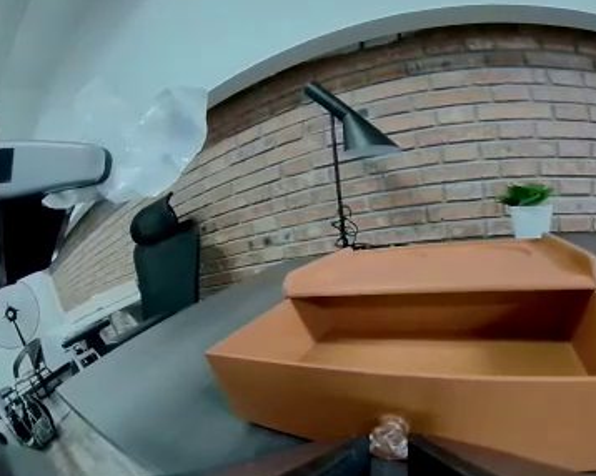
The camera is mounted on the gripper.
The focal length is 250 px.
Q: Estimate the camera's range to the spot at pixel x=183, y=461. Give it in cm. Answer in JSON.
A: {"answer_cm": 14.2}
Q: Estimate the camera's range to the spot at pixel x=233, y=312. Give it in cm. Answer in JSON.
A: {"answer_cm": 47.6}
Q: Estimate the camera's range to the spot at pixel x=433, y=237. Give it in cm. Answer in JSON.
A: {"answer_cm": 74.8}
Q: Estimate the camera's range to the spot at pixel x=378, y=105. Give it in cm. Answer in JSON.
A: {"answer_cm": 79.3}
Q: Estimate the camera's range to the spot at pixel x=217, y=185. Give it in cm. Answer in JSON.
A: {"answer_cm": 118.0}
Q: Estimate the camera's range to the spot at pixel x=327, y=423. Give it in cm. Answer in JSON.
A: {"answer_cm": 11.6}
